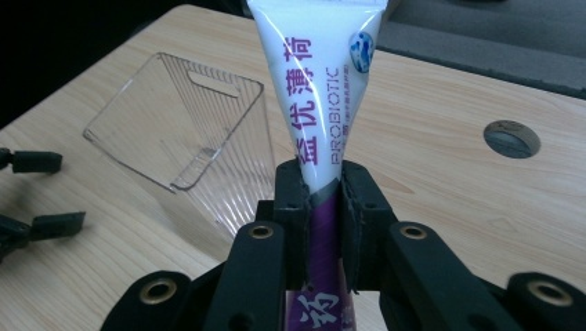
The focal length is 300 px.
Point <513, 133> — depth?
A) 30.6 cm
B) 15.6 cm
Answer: A
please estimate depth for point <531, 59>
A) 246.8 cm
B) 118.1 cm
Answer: B
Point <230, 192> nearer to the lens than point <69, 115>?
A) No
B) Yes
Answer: B
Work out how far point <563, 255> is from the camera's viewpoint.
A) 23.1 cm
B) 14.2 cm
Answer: A
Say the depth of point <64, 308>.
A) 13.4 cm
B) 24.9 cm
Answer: B
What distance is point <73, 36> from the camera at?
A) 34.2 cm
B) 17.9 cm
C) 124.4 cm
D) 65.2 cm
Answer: C
